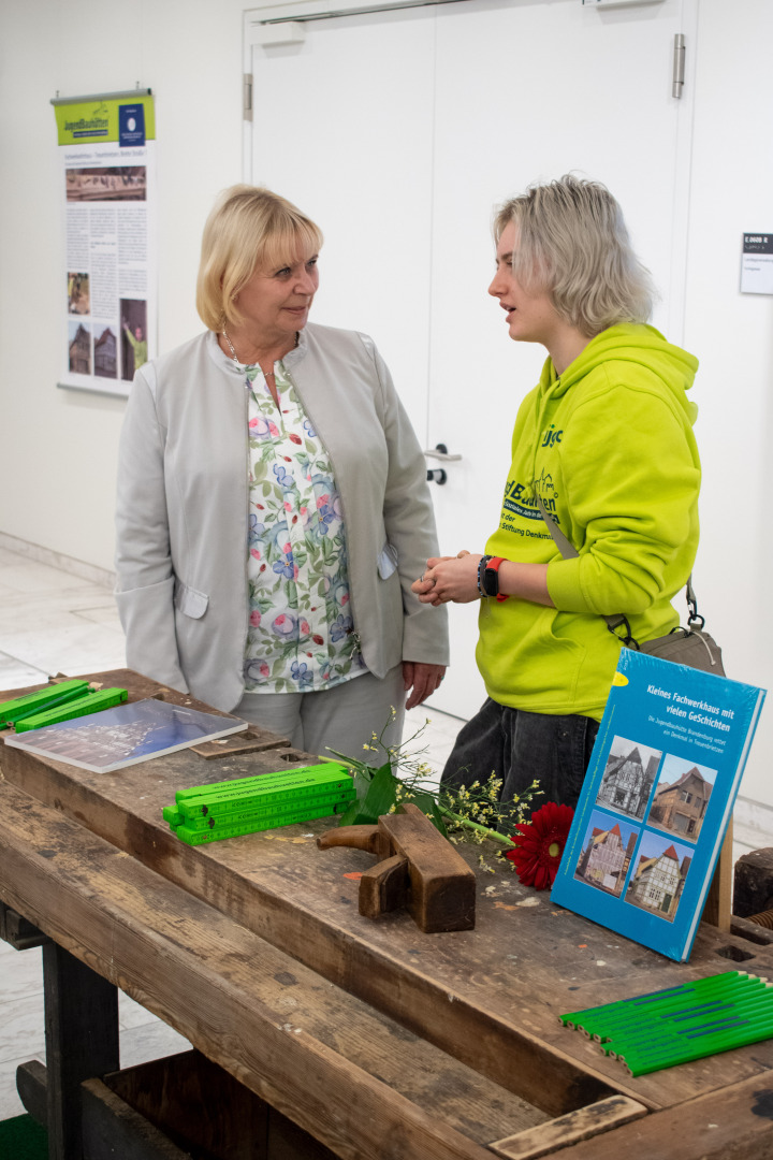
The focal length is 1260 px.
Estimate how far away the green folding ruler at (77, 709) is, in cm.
204.3
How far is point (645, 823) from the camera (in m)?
1.347
